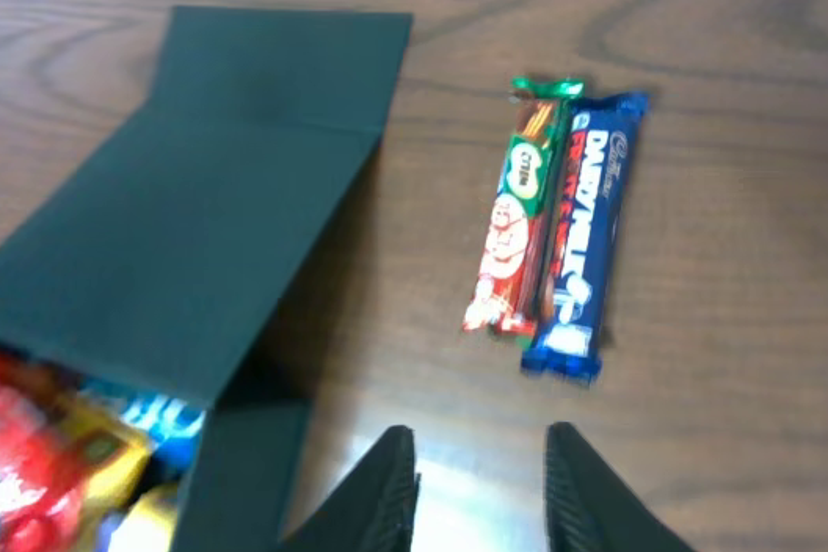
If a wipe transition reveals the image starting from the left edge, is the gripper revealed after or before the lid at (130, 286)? after
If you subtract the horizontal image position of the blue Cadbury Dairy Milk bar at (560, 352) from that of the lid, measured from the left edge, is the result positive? no
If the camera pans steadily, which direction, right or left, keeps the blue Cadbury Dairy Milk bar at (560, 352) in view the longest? right
